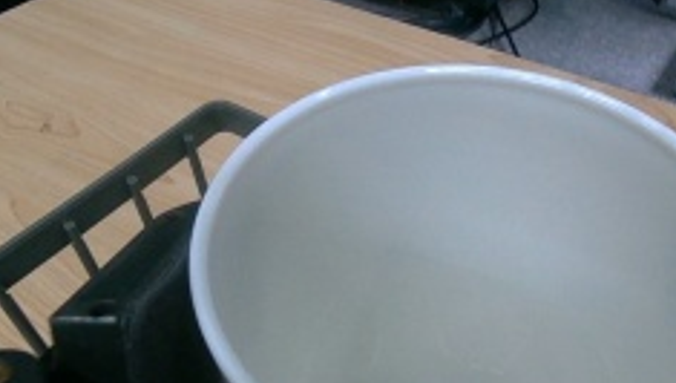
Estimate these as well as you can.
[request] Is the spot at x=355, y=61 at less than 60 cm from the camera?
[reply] Yep
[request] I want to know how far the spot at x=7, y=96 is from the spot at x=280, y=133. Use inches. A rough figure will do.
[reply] 14 in
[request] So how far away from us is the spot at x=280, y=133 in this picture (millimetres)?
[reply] 86 mm
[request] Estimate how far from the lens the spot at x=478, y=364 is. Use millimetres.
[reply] 130 mm
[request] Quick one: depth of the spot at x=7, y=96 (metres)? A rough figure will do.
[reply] 0.38 m
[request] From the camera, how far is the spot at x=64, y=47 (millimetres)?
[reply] 421 mm
